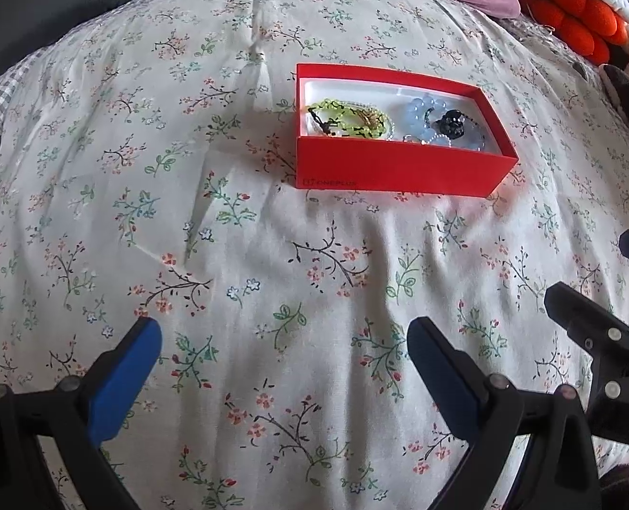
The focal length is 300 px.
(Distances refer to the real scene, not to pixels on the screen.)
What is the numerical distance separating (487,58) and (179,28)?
449 millimetres

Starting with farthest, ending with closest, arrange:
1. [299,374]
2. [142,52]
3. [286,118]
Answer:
1. [142,52]
2. [286,118]
3. [299,374]

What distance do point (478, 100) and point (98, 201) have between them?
0.365 m

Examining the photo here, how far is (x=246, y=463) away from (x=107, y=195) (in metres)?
0.236

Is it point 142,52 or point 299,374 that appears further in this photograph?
point 142,52

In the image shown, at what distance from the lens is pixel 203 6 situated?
296mm

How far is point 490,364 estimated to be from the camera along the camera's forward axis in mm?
176

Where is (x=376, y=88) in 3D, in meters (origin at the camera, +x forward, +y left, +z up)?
(0.222, -0.058, 0.143)

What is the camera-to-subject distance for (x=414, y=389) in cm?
16.9

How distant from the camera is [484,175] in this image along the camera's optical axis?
0.671ft

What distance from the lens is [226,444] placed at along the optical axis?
144 millimetres

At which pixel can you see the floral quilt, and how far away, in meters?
(247, 233), 0.201 meters

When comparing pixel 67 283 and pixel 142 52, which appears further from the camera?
pixel 142 52

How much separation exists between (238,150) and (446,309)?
0.666 feet

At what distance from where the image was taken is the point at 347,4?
1.005 ft

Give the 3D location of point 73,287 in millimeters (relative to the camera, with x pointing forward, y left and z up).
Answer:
(172, 185, -29)

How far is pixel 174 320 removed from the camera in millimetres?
173

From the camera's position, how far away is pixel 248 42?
288 mm
